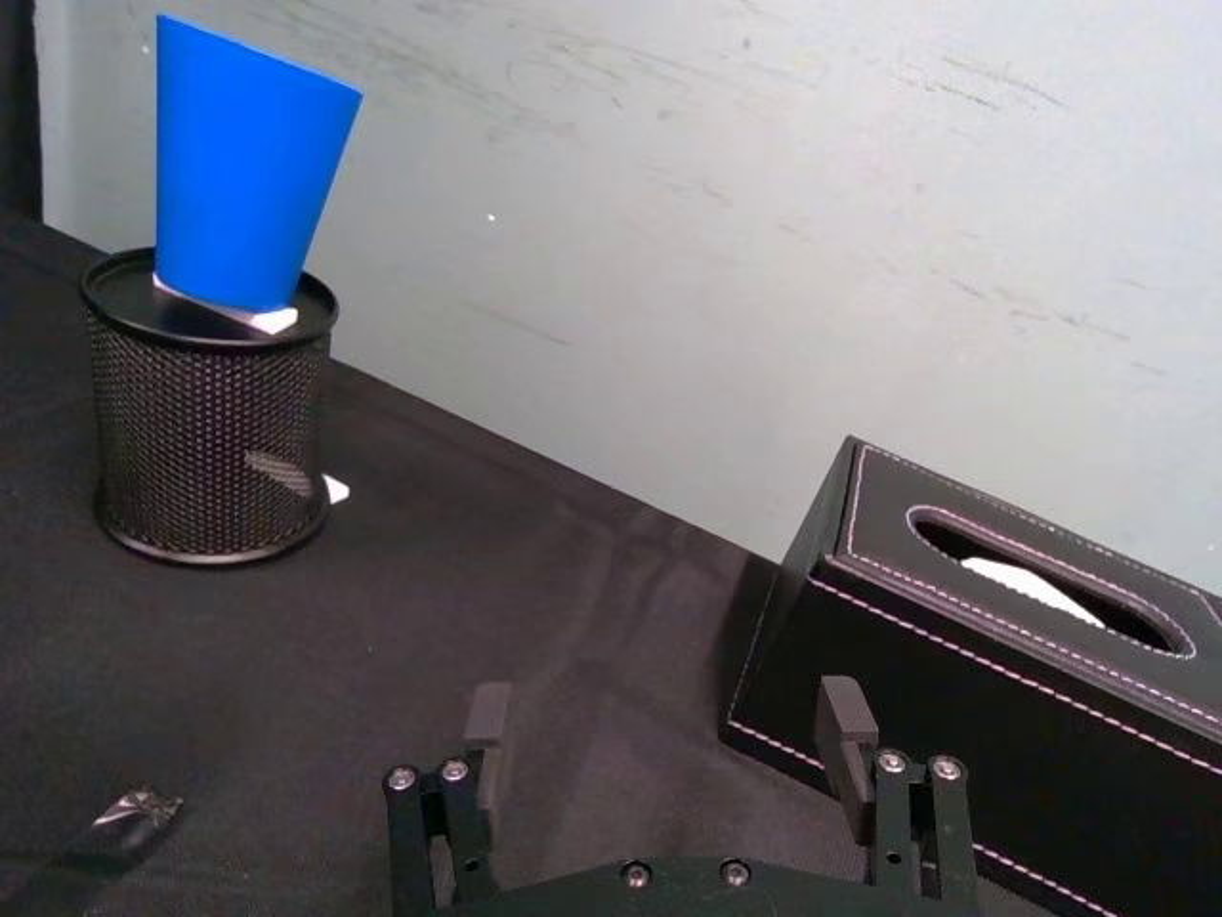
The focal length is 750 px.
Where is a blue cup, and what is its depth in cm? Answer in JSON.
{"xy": [245, 163], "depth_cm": 23.3}
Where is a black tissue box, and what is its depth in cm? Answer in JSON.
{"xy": [1012, 667], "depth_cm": 24.7}
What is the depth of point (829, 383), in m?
0.674
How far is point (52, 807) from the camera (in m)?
0.201
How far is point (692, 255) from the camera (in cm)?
66.8
